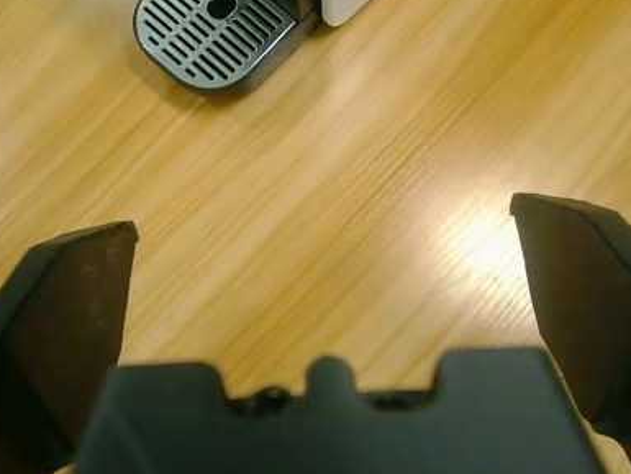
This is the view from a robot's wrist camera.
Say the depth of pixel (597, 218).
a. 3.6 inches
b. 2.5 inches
a
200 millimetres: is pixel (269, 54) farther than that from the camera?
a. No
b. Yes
b
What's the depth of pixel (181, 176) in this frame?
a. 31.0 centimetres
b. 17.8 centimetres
a
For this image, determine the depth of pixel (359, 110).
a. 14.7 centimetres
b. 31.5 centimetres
b
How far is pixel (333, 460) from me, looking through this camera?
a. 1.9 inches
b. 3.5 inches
a
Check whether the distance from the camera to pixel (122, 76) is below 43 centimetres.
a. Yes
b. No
a
